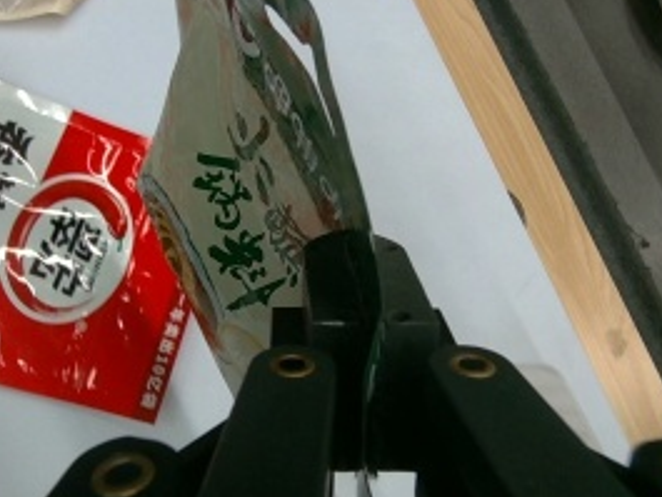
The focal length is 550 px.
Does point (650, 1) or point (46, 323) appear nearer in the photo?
point (46, 323)

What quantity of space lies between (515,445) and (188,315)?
0.265 metres

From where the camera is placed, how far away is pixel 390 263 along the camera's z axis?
96mm

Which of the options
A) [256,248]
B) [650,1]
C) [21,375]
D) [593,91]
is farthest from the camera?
[650,1]

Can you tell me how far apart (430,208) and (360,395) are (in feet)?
1.106

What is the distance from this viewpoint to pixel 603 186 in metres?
1.417

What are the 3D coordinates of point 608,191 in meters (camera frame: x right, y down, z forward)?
(0.707, -0.147, 1.422)

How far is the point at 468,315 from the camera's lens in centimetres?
40.2

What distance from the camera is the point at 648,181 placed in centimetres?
149.3

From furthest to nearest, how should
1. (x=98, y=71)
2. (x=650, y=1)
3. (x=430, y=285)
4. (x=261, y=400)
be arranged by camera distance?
(x=650, y=1)
(x=430, y=285)
(x=98, y=71)
(x=261, y=400)

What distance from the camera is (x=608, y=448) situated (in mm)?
437

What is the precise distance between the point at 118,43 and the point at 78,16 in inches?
1.10

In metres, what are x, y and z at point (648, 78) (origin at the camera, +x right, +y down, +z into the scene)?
(0.904, -0.486, 1.586)

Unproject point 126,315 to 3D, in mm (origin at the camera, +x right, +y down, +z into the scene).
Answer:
(-114, 37, 295)

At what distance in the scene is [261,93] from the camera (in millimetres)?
106

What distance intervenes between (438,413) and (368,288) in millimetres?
27

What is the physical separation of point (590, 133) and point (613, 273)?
0.366 metres

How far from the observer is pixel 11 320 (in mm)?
271

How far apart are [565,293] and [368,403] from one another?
44.0 cm

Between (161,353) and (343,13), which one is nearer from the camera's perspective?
(161,353)

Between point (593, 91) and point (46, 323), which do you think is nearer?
point (46, 323)

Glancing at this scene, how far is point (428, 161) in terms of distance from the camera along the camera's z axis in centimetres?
41.5

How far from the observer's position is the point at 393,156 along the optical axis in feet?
1.319
